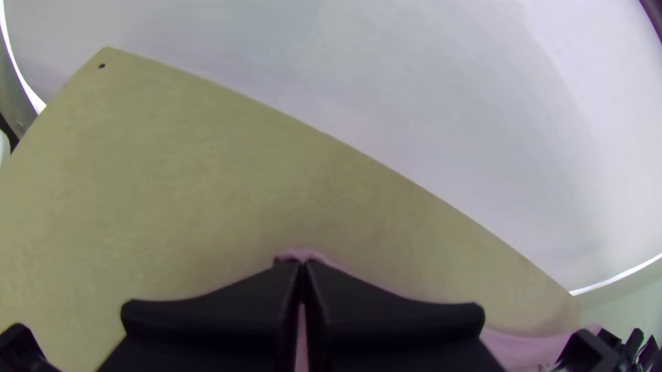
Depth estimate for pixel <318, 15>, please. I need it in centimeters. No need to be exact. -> ~20 centimeters
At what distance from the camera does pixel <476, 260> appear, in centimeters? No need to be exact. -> ~24 centimeters
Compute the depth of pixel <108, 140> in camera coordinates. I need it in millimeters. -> ~133 millimeters
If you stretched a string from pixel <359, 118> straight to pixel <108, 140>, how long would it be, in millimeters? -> ~254 millimeters
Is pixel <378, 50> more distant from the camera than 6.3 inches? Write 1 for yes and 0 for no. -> 1
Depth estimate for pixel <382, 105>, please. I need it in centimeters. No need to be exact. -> ~27 centimeters
